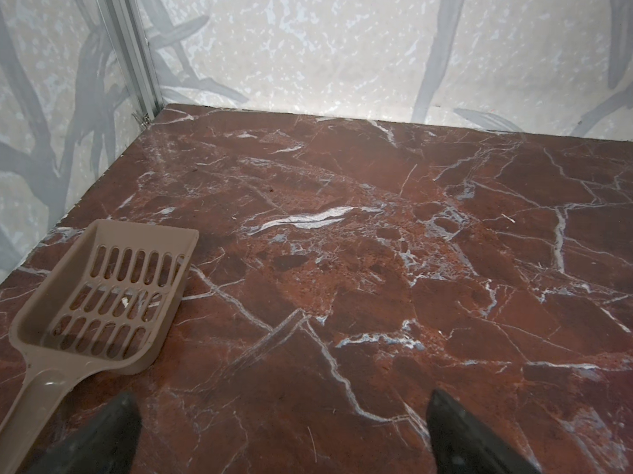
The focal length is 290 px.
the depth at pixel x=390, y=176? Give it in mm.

315 millimetres from the camera.

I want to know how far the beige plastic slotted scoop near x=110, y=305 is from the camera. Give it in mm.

Somewhere near 183 millimetres.

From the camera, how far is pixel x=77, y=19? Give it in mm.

298 millimetres or so.

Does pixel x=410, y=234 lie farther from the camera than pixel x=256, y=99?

no

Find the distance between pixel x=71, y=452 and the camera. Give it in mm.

Pixel x=71, y=452 sits about 61 millimetres away.

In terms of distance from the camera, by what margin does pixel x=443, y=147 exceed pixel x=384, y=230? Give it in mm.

Around 97 millimetres, I think.

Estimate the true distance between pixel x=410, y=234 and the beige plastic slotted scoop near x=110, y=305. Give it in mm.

It's about 237 millimetres.

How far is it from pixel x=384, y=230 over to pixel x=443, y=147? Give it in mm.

Around 159 millimetres, point to point.

